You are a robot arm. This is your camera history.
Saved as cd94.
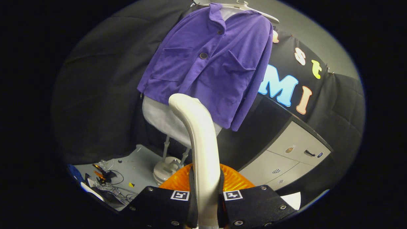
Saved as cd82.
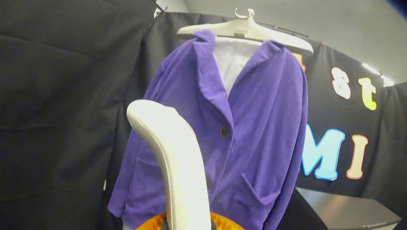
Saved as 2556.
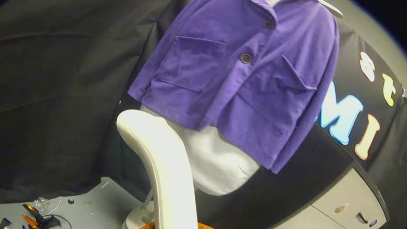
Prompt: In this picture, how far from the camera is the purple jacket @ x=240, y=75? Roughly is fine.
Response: About 304 millimetres

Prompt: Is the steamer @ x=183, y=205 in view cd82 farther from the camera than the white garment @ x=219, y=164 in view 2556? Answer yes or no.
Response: No

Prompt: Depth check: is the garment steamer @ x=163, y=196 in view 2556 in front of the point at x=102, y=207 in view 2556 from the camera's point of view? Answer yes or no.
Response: Yes

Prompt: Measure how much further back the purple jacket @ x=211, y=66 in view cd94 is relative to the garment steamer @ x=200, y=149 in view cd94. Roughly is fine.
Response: About 159 millimetres

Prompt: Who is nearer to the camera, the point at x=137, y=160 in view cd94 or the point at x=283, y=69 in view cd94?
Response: The point at x=283, y=69 in view cd94

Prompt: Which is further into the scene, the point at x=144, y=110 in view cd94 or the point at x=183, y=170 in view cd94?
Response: The point at x=144, y=110 in view cd94

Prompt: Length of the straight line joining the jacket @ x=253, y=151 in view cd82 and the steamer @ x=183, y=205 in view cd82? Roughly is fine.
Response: About 233 millimetres

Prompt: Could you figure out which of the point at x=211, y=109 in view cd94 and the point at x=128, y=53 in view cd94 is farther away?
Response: The point at x=128, y=53 in view cd94

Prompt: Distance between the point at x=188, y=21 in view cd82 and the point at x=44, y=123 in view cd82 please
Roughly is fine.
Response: About 1072 millimetres

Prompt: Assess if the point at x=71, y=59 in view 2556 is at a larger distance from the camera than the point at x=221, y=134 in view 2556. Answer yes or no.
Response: Yes

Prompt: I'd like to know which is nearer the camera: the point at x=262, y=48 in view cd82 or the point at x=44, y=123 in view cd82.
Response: The point at x=262, y=48 in view cd82

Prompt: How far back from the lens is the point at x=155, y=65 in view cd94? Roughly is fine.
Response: About 331 millimetres

